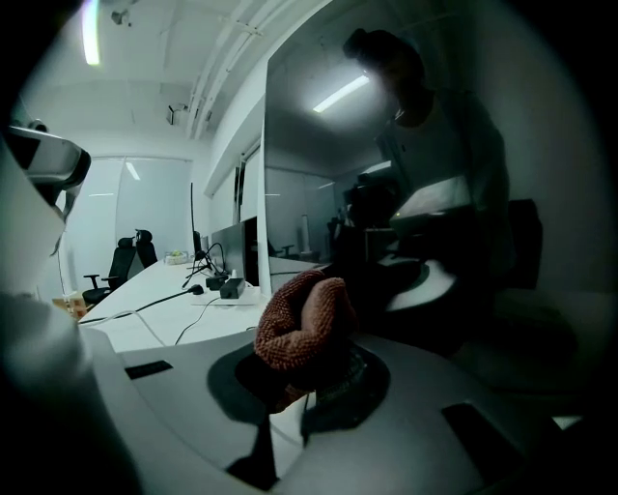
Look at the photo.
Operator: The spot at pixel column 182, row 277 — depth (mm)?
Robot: It's roughly 649 mm from the lens.
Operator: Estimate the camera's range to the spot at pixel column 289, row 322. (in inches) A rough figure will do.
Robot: That's 3 in.
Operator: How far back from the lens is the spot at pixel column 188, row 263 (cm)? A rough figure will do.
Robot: It's roughly 114 cm from the lens.
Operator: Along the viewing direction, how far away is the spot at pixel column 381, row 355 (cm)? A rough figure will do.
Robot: Maybe 6 cm.
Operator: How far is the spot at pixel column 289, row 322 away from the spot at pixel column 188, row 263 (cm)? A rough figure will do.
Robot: Best guess: 152 cm.
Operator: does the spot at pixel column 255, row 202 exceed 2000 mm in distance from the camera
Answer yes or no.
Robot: no
